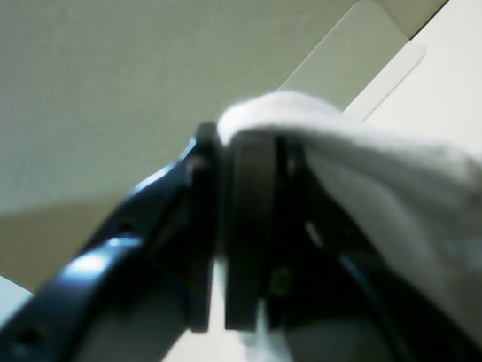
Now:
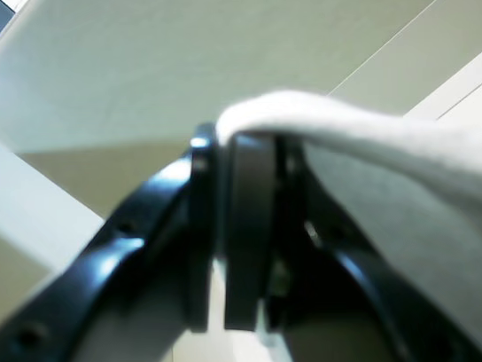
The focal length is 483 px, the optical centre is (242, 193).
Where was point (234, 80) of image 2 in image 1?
[139, 135]
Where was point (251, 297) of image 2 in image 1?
on the gripper
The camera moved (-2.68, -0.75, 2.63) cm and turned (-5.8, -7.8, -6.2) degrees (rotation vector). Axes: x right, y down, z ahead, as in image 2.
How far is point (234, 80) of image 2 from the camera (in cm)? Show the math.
Same point in image 1: (139, 135)
Lens distortion: small
Without the rotation = (139, 135) rotated by (5.8, 7.8, 6.2) degrees = (214, 79)
Parallax in x = 214 - 234 = -20 px
Pixels from centre = 214 - 242 = -28 px
Depth = (focal length × move right - pixels from centre × move ahead) / parallax = (483 × (-2.68) - (-28) × 2.63) / (-20) = (-1294.44 - (-73.64)) / (-20) = -1220.8 / (-20) = 61.0 cm
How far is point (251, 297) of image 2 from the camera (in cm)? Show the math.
Same point in image 1: it moves with the camera, so can't triangulate
Depth ≈ 10.0 cm
